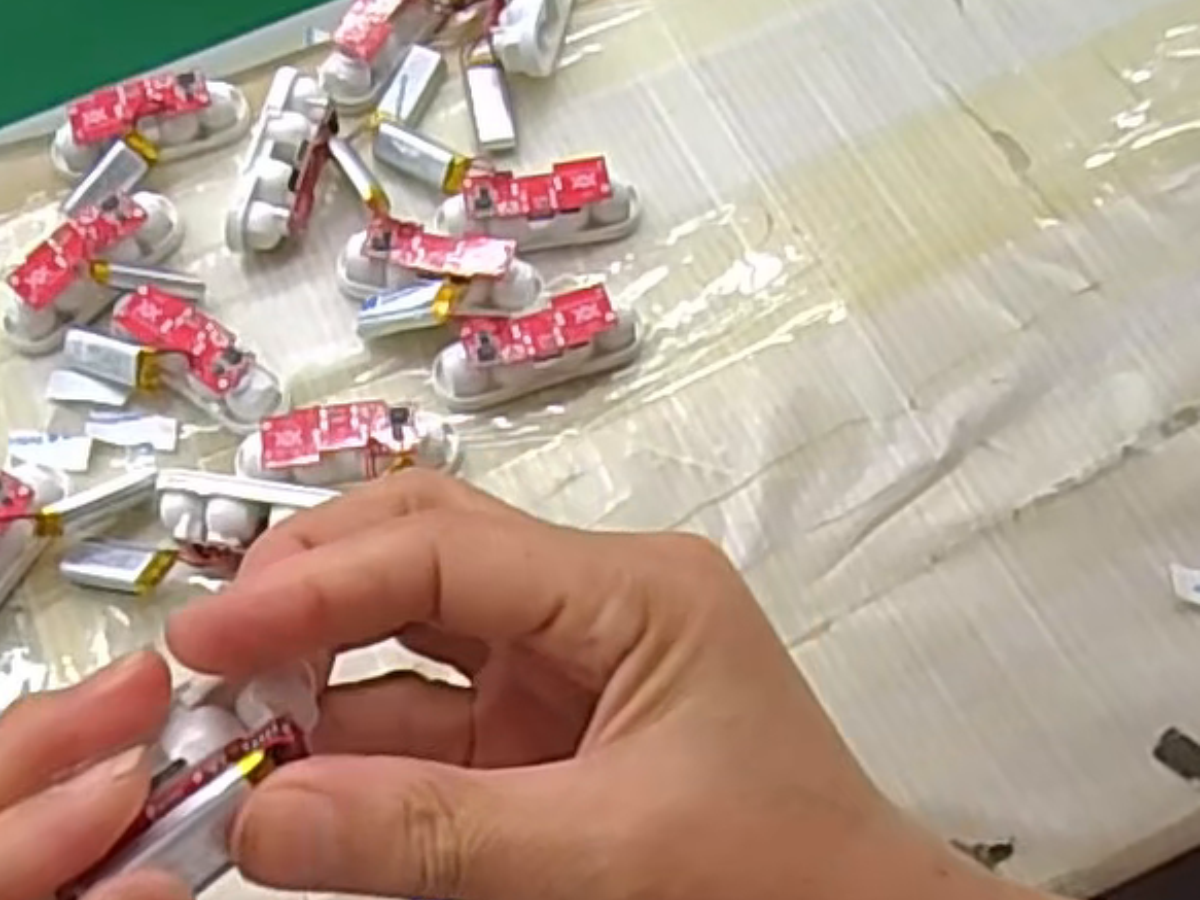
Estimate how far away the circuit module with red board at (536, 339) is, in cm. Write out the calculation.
Endpoints: (431, 383), (638, 319)
True size ≈ 6.3 cm
Apparent size = √((638 − 431)² + (383 − 319)²) = 217 px
Focal length ≈ 1300 px
Distance = focal length × true size / apparent size = 1300 × 6.3 / 217 = 37.7 cm
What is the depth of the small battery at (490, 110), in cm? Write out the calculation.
Endpoints: (479, 54), (500, 154)
True size ≈ 3.3 cm
Apparent size = √((500 − 479)² + (154 − 54)²) = 102 px
Distance = focal length × true size / apparent size = 1300 × 3.3 / 102 = 42.1 cm
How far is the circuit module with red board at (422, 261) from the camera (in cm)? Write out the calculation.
Endpoints: (337, 260), (540, 278)
True size ≈ 6.1 cm
Apparent size = √((540 − 337)² + (278 − 260)²) = 204 px
Distance = focal length × true size / apparent size = 1300 × 6.1 / 204 = 38.9 cm
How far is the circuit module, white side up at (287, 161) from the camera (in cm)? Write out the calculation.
Endpoints: (309, 74), (252, 258)
True size ≈ 6.0 cm
Apparent size = √((309 − 252)² + (258 − 74)²) = 193 px
Distance = focal length × true size / apparent size = 1300 × 6.0 / 193 = 40.4 cm
